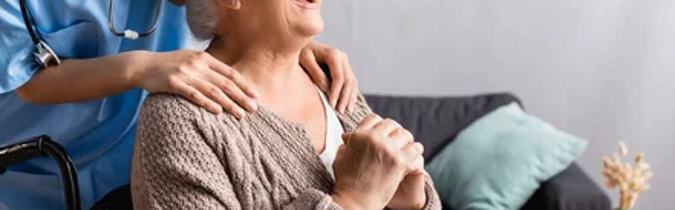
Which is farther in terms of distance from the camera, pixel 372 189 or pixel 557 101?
pixel 557 101

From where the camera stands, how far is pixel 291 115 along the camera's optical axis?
1.36 metres

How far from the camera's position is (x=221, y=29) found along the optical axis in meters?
1.37

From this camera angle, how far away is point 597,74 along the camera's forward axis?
3811 millimetres

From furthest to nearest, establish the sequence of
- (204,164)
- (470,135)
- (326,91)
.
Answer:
1. (470,135)
2. (326,91)
3. (204,164)

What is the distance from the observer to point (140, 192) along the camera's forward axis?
3.87ft

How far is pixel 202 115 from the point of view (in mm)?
1215

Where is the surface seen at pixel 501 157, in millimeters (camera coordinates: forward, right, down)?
(3231, 554, 176)

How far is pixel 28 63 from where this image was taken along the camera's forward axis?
4.16 ft

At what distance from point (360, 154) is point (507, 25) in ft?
8.99

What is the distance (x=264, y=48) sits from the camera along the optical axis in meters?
1.35

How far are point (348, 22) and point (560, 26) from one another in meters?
0.89

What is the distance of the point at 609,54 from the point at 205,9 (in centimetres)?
275

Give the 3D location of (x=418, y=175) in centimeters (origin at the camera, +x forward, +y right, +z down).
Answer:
(132, 11, 10)

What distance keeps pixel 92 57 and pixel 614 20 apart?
2808 millimetres

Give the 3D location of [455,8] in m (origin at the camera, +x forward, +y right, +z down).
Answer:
(3.91, 0.48, -0.40)

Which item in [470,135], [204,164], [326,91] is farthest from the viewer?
[470,135]

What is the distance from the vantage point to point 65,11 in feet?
4.26

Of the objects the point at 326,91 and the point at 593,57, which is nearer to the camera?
the point at 326,91

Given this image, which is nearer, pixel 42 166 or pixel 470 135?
pixel 42 166

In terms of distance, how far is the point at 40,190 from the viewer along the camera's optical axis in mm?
1382

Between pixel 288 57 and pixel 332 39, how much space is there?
2777mm

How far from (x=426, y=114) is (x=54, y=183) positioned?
2301 millimetres
